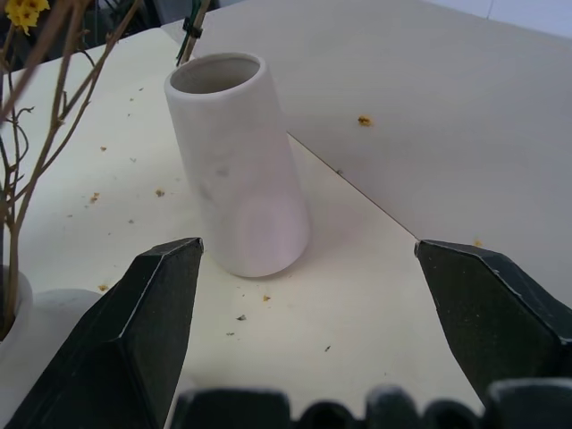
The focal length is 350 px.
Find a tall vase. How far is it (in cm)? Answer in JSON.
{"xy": [221, 96], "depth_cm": 17.3}
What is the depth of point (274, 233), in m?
0.236
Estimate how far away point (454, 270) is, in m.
0.084
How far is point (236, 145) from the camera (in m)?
0.189
